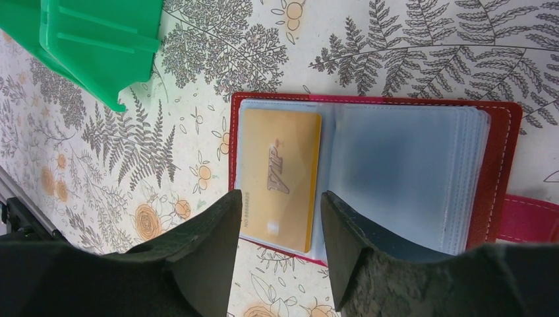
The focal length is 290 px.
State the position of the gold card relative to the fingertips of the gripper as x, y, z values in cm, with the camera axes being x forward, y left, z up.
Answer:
(2.5, 0.0, 3.5)
